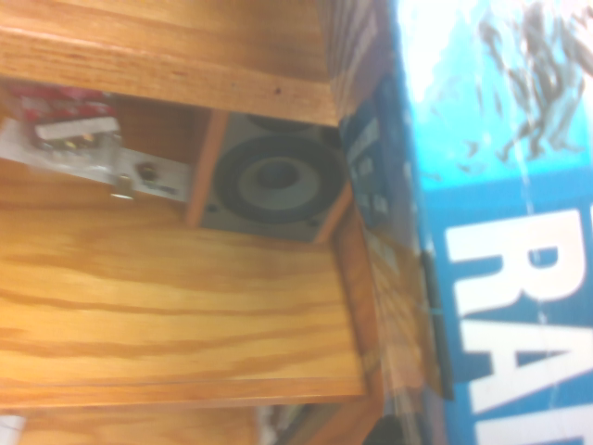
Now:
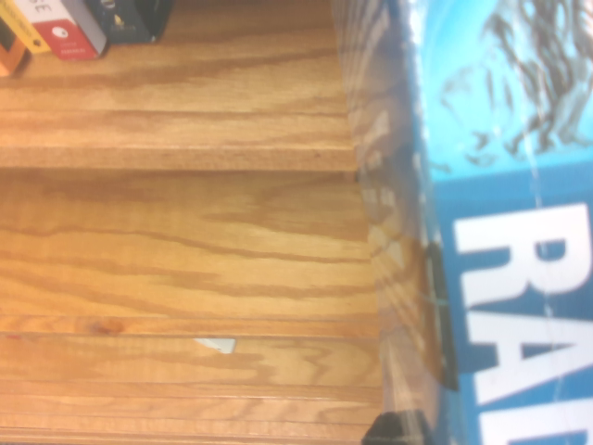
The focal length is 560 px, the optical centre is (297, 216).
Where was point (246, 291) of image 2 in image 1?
[80, 352]
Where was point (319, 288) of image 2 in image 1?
[174, 347]
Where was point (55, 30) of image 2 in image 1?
out of view
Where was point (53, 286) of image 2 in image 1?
out of view
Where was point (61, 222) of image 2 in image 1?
out of view
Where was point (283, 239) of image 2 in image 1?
[130, 290]
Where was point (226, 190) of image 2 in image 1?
[58, 230]
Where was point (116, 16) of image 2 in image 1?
out of view
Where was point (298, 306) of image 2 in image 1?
[148, 368]
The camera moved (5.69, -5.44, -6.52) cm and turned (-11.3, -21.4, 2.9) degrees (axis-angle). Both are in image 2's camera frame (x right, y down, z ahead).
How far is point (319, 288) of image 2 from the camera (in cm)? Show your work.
Match in image 1: (174, 347)
Lens distortion: small
Corrected for the turn = (174, 347) rotated by (11.3, 21.4, -2.9) degrees = (391, 233)
Shift in x = 391 - 319 = 72 px
Pixels from centre = 391 - 297 = 94 px
Depth = (focal length × move right - pixels from centre × move ahead) / shift = (560 × 5.69 - 94 × (-6.52)) / 72 = (3186.4 - (-612.88)) / 72 = 3799.28 / 72 = 52.8 cm
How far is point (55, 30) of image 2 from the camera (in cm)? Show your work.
Match in image 1: out of view, so can't triangulate
Depth ≈ 24.5 cm
